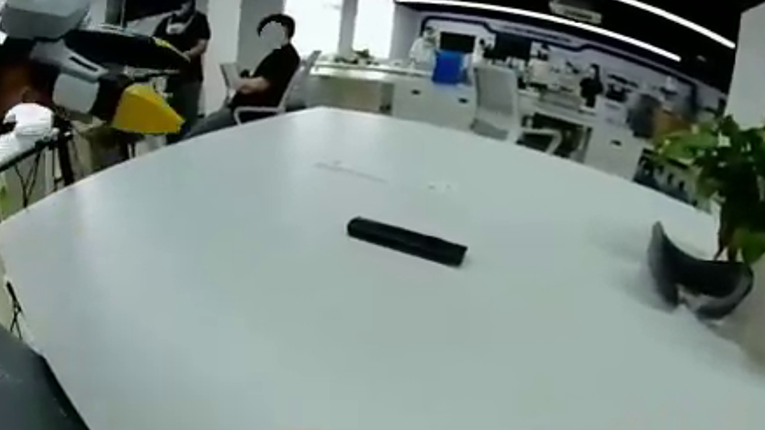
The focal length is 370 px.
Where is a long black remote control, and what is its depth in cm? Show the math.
Location: (400, 240)
Edges: (348, 225), (464, 257)
Size in pixels = sqrt((464 - 348)^2 + (257 - 225)^2) = 120 px
Real size ≈ 15.2 cm
Distance from the camera = focal length * real size / size in pixels = 370 * 15.2 / 120 = 46.9 cm
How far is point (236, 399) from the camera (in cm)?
23.2
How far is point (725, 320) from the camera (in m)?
0.387
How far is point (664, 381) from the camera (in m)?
0.290
